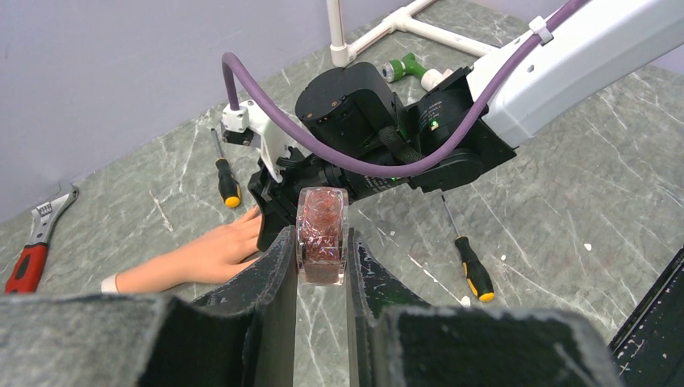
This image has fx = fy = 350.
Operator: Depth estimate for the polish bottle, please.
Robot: Approx. 13.5 cm
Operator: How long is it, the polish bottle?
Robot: Approx. 4.1 cm
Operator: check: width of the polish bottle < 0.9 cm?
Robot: Nope
